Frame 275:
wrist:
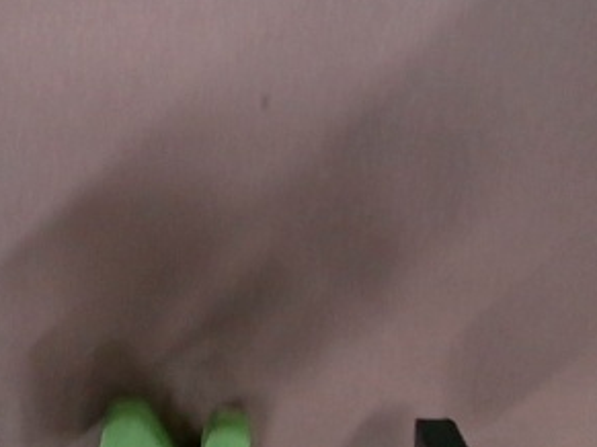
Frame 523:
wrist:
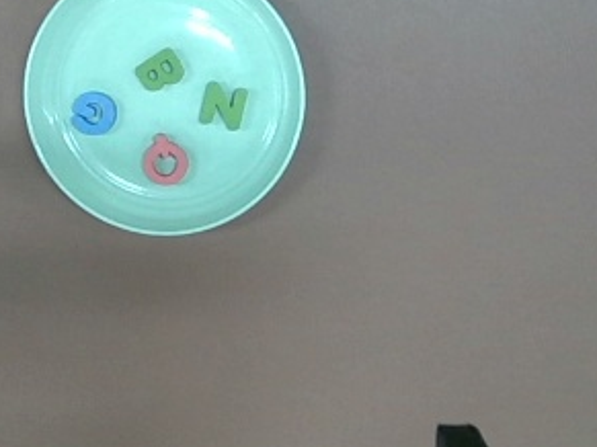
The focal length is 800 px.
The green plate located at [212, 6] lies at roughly 55.6 cm from the camera.
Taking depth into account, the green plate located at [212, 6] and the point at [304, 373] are 28.8 cm apart.
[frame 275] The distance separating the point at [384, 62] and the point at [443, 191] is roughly 2.8 cm.
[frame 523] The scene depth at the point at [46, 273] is 60.3 cm.
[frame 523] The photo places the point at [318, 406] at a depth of 63.7 cm.
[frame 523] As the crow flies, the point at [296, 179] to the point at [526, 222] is 17.6 cm.
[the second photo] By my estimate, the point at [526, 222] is 60.8 cm from the camera.
